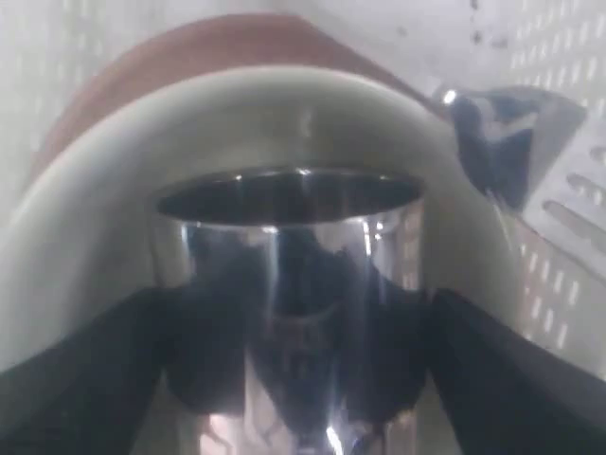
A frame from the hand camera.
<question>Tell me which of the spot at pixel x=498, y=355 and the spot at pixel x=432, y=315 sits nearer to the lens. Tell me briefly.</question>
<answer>The spot at pixel x=498, y=355 is closer to the camera.</answer>
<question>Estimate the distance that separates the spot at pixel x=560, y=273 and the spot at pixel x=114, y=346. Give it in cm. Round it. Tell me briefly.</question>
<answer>Straight line: 17 centimeters.</answer>
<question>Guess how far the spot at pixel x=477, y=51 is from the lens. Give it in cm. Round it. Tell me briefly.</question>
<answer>Roughly 17 centimeters.</answer>
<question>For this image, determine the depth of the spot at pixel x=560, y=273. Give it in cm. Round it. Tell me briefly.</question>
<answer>19 centimeters from the camera.</answer>
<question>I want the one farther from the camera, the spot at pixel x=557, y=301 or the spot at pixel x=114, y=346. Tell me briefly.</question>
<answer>The spot at pixel x=557, y=301 is farther.</answer>
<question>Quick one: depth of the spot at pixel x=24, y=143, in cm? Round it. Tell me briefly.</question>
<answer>21 centimeters or so.</answer>
